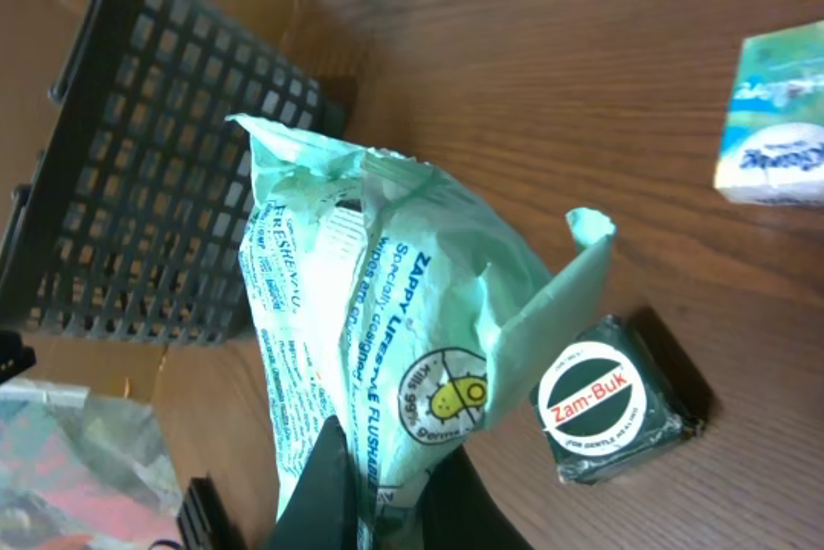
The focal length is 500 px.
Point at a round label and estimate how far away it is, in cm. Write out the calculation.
Position in the image: (592, 387)
Opposite edges: (554, 439), (631, 362)
Span in pixels = √((631 − 554)² + (439 − 362)²) = 109 px
Real span ≈ 5.5 cm
Depth = focal length × real span ÷ span in pixels = 500 × 5.5 ÷ 109 = 25.2 cm
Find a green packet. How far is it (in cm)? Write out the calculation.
Position in the image: (612, 414)
Opposite edges: (552, 445), (659, 369)
Span in pixels = √((659 − 552)² + (445 − 369)²) = 131 px
Real span ≈ 6.4 cm
Depth = focal length × real span ÷ span in pixels = 500 × 6.4 ÷ 131 = 24.4 cm
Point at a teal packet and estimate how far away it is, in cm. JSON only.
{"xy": [415, 315], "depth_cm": 6.4}
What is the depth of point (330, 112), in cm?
57.9
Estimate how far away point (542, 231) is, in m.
0.32
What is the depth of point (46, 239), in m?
0.45
